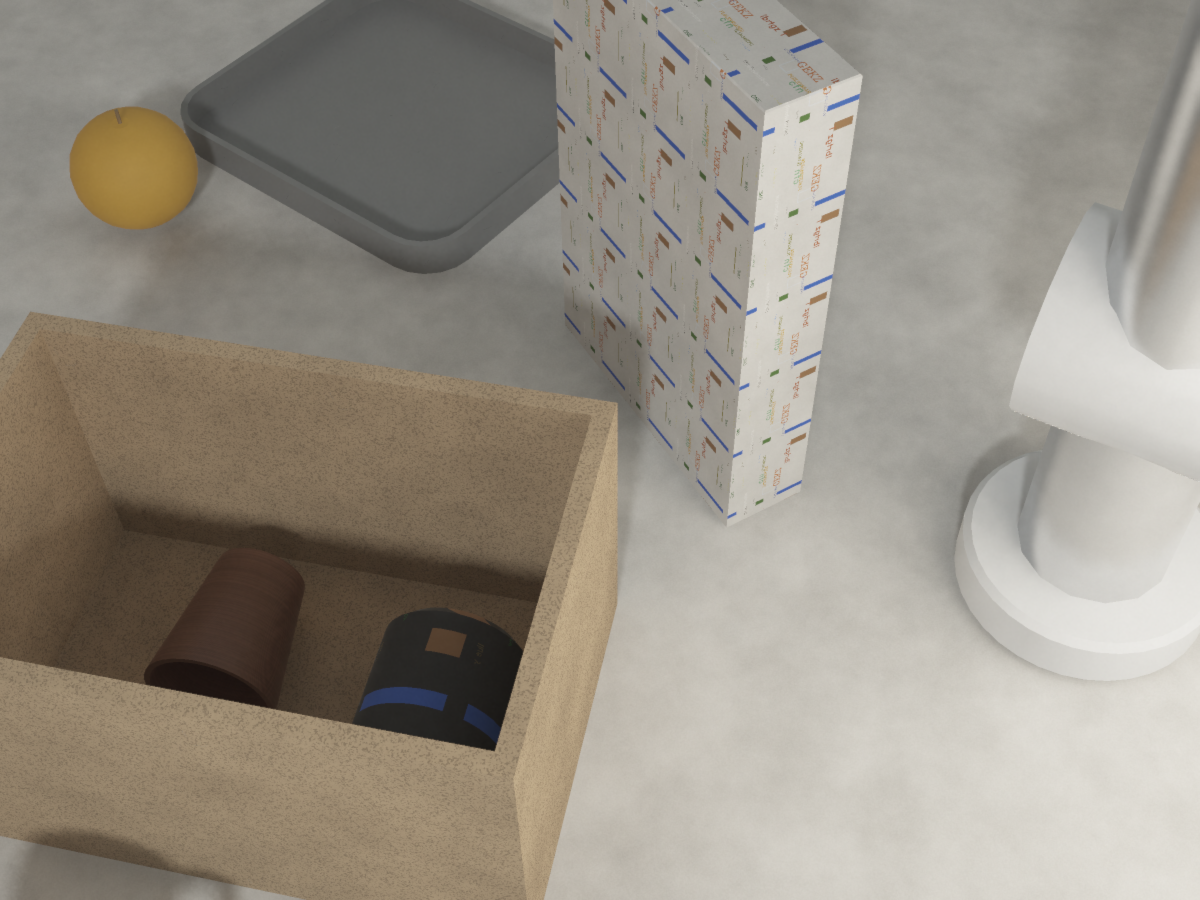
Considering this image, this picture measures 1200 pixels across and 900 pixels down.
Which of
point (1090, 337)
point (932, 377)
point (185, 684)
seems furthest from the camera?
point (932, 377)

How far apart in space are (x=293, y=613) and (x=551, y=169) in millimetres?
405

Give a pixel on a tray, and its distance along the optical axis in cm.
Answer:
(390, 124), 111.7 cm

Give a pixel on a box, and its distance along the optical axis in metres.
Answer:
(704,224), 0.748 metres

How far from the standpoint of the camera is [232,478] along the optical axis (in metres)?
0.818

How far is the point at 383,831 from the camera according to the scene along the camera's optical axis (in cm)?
66.0

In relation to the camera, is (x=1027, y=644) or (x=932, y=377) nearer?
(x=1027, y=644)

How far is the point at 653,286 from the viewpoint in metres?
0.835

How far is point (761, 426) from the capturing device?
826 millimetres

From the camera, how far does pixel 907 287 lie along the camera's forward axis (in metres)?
1.008

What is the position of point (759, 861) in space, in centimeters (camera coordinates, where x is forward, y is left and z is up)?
(75.2, -7.9, -20.3)

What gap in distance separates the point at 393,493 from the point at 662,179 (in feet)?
0.702

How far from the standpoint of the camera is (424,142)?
1103mm

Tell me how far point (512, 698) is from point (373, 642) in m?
0.232

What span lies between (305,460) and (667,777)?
9.79 inches

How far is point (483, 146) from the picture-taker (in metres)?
1.100

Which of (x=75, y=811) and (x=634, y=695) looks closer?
(x=75, y=811)

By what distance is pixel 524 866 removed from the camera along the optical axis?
660 millimetres

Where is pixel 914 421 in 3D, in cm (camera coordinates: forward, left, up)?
(93.4, -19.3, 1.7)
